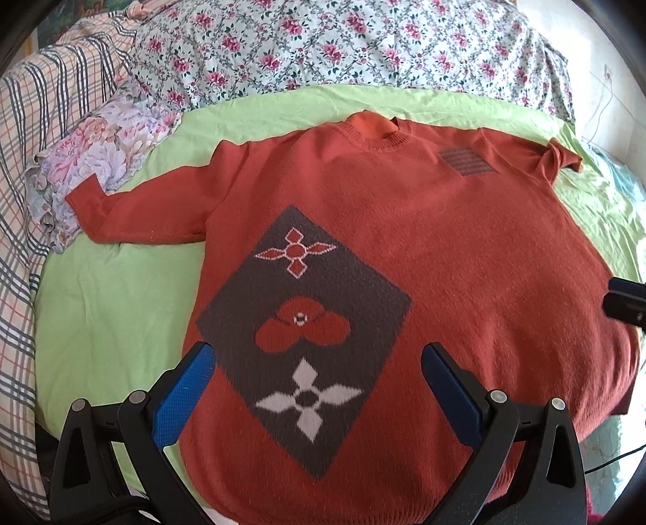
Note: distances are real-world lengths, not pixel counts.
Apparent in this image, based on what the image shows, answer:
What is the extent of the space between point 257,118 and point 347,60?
267mm

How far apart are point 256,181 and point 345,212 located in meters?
0.14

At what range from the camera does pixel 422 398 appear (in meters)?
0.15

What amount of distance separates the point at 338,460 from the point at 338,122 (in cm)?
47.0

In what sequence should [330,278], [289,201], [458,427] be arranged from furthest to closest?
[289,201] > [330,278] > [458,427]

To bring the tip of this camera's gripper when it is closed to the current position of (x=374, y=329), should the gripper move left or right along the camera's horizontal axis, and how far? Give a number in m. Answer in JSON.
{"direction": "right", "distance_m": 0.044}

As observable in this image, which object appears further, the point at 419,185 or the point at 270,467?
the point at 419,185

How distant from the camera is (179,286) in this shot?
0.24m

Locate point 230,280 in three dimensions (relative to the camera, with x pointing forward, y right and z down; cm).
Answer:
(22.1, -8.1, 0.9)

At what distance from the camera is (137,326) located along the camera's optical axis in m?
0.21

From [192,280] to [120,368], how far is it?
5.06 inches

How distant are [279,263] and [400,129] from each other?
0.35 metres

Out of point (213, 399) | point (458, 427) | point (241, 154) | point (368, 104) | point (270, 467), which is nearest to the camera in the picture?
point (458, 427)

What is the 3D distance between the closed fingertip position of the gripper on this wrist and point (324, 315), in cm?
6.7

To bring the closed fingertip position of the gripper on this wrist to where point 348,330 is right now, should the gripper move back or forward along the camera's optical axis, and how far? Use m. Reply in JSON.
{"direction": "forward", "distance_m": 0.057}

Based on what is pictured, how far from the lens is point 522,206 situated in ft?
0.82

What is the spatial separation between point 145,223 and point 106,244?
100mm

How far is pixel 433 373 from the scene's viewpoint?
0.09 meters

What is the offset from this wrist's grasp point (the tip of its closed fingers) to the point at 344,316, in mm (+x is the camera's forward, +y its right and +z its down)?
(65, 21, 1)

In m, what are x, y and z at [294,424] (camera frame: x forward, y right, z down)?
(0.148, -0.017, 0.105)

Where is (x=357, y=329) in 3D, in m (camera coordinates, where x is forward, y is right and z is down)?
(0.187, 0.031, 0.045)

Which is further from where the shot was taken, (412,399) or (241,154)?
(241,154)

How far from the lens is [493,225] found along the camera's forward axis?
240 millimetres

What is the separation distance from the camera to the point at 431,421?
0.14 meters

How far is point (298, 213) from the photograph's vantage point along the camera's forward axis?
269mm

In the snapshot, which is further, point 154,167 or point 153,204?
point 154,167

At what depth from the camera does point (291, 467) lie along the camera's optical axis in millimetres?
130
